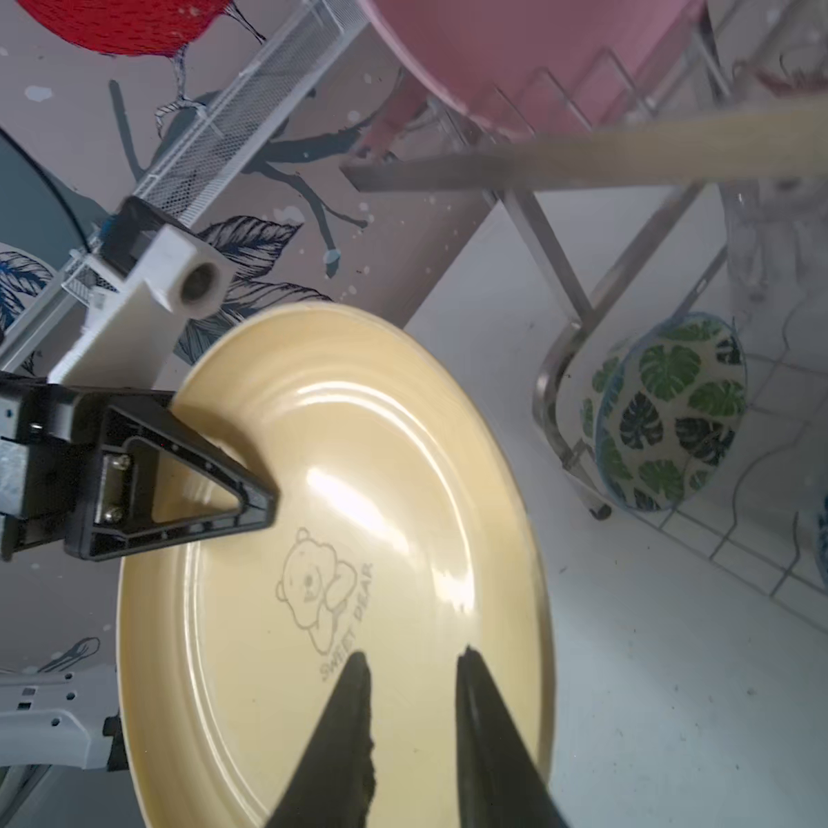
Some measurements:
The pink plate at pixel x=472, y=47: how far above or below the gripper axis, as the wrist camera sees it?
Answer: 0.120 metres up in the wrist view.
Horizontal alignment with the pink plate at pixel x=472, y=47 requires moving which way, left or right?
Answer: right
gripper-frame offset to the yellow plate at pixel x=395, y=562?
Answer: The TCP reaches the yellow plate at pixel x=395, y=562 after a tool-frame translation of 0.004 metres to the left, 0.026 metres down and 0.056 metres forward.
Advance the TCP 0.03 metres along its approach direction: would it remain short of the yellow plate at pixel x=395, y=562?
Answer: Yes
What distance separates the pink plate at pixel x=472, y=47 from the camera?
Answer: That's 0.163 metres.
